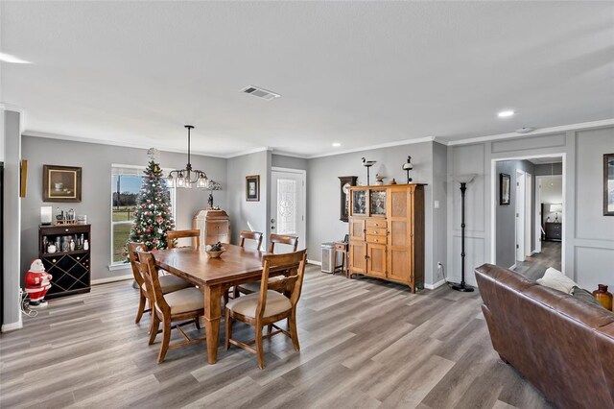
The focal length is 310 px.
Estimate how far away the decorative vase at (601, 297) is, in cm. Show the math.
Edges: (594, 290), (612, 310)
Actual span ≈ 25.7 cm
Span in the image = √((612 − 594)² + (310 − 290)²) = 27 px
Distance from the camera = focal length × actual span ÷ span in the image = 310 × 25.7 ÷ 27 = 295.1 cm
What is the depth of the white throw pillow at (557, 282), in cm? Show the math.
Edges: (543, 274), (573, 291)
Actual span ≈ 31.3 cm
Span in the image = √((573 − 543)² + (291 − 274)²) = 34 px
Distance from the camera = focal length × actual span ÷ span in the image = 310 × 31.3 ÷ 34 = 285.4 cm
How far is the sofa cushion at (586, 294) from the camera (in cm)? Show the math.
Edges: (572, 294), (600, 305)
Actual span ≈ 26.8 cm
Span in the image = √((600 − 572)² + (305 − 294)²) = 30 px
Distance from the camera = focal length × actual span ÷ span in the image = 310 × 26.8 ÷ 30 = 276.9 cm
